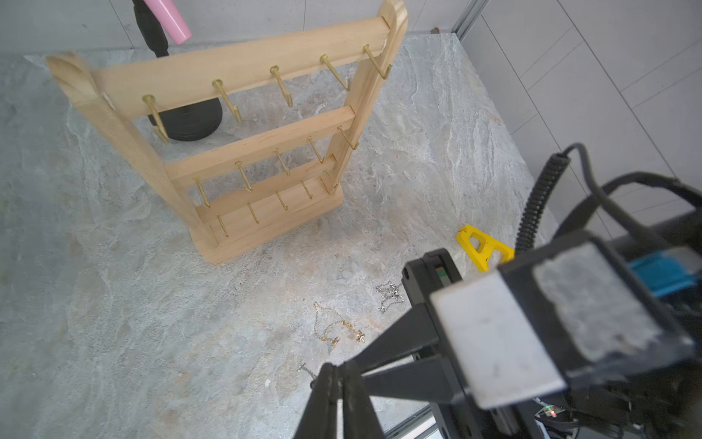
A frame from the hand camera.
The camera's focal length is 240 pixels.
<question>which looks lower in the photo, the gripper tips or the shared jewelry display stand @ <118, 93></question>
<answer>In the photo, the gripper tips appear lower than the shared jewelry display stand @ <118, 93>.</answer>
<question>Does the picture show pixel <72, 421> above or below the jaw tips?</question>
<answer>Pixel <72, 421> appears below the jaw tips in the picture.</answer>
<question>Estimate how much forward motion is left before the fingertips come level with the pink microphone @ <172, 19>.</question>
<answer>267 mm ahead.</answer>
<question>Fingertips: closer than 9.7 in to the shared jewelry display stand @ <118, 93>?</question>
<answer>Yes</answer>
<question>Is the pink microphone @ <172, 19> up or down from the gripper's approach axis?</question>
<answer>Move up.</answer>
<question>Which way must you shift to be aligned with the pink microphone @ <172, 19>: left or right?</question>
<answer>From what I can see, left.</answer>
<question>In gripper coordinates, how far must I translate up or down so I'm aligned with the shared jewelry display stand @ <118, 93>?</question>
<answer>It's 90 mm up in the gripper's frame.</answer>
